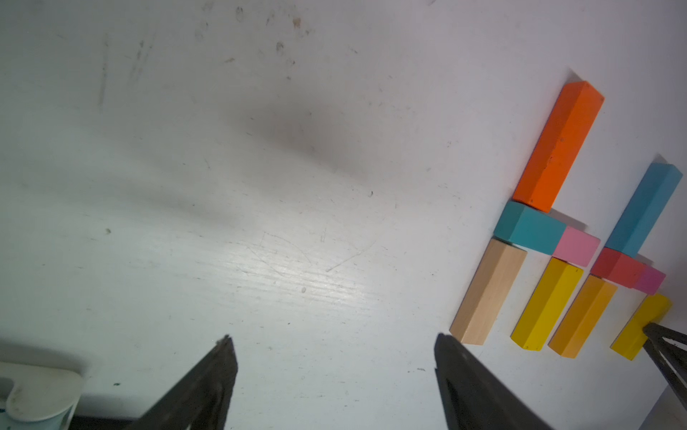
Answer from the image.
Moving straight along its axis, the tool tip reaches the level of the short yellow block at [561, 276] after 0.11 m.
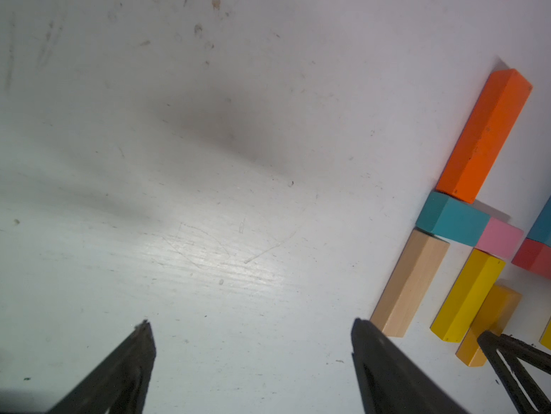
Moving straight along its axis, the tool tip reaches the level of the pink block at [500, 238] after 0.11 m.
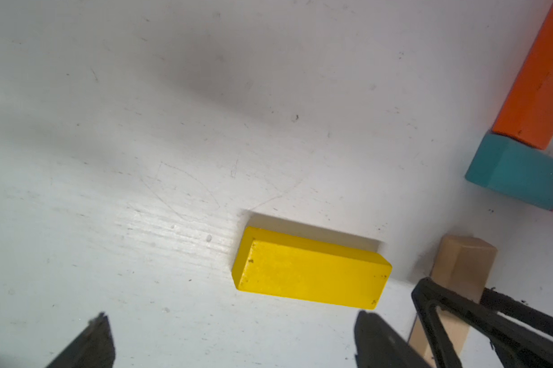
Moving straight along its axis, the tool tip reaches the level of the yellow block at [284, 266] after 0.06 m.
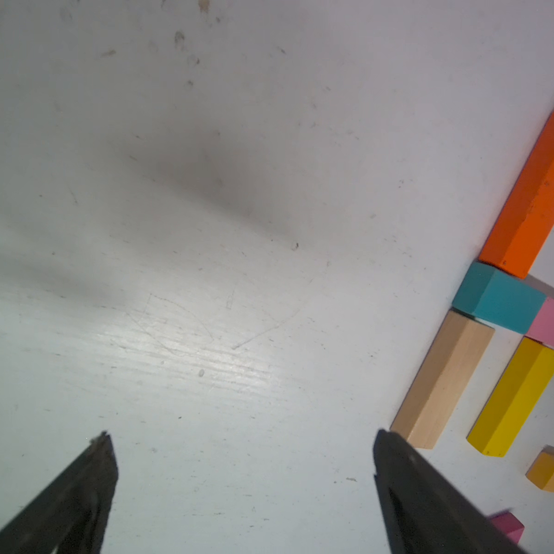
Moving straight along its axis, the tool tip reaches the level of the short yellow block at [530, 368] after 0.11 m.
